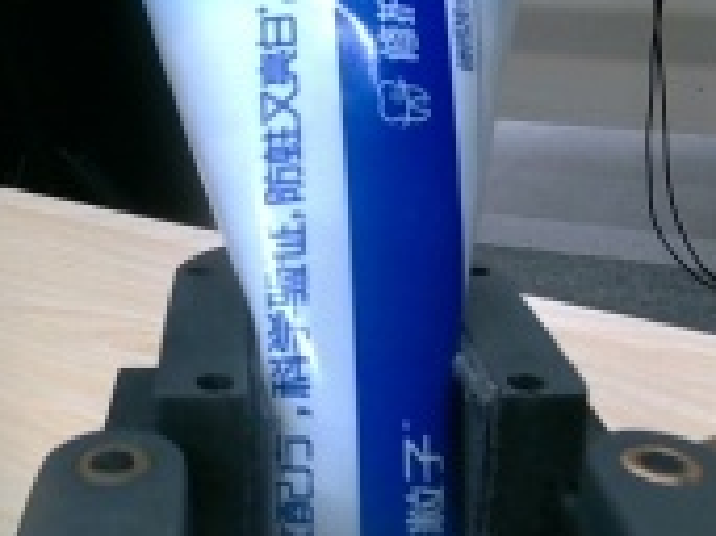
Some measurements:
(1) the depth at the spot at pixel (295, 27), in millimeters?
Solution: It's roughly 83 millimeters from the lens.
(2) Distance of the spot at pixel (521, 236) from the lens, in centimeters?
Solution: It's roughly 175.9 centimeters from the lens.
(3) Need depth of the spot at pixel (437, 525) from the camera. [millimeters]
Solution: It's roughly 88 millimeters from the lens.
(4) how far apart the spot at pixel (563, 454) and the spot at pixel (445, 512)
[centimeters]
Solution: Roughly 1.4 centimeters.
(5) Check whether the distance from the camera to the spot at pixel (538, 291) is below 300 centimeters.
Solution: yes
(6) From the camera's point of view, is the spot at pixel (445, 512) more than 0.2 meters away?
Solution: no
